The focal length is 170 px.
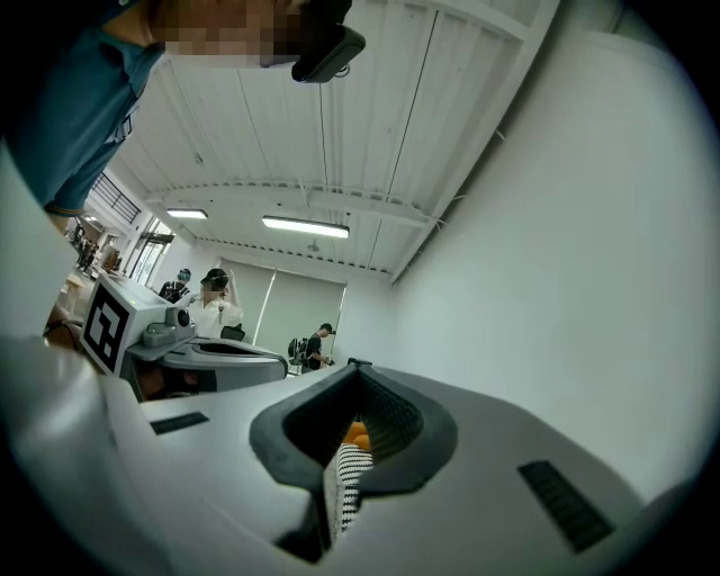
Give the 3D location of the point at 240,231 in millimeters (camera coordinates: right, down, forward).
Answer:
(-2454, -1109, 2908)

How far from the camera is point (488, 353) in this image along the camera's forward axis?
837mm

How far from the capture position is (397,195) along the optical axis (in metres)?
1.718

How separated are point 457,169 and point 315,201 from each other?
4.765 ft

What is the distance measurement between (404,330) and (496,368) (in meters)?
1.770

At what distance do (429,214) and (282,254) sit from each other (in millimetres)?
3079

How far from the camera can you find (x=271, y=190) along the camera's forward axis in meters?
1.784

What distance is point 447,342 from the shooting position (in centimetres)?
132.5

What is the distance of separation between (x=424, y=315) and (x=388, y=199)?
4.578 feet

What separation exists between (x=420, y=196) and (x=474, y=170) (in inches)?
24.22

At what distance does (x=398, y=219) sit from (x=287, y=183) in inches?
54.19

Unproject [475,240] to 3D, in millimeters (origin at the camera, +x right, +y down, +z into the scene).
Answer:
(867, -354, 1144)

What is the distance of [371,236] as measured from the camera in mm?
2504

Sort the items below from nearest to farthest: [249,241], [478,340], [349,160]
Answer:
[478,340] → [349,160] → [249,241]

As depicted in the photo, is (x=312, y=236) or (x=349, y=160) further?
(x=312, y=236)

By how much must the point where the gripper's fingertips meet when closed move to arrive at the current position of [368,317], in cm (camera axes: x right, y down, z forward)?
(12.7, 56.5, 317.7)

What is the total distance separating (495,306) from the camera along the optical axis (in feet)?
2.839

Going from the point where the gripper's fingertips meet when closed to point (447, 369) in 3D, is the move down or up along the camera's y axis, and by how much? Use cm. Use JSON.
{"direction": "down", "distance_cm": 63.1}

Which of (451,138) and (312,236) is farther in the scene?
(312,236)

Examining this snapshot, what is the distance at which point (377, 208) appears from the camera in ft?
5.841

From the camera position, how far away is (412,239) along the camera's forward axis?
7.551ft

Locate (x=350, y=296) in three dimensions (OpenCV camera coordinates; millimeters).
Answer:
(-238, 205, 3404)

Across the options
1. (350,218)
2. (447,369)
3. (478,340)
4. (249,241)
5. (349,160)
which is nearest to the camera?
(478,340)

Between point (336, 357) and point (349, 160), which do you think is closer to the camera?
point (349, 160)

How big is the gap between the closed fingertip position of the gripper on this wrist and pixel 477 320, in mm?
1210

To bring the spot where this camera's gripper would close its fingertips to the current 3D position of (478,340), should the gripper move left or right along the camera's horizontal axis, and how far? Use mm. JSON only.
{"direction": "right", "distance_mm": 764}

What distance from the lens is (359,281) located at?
350.3 centimetres
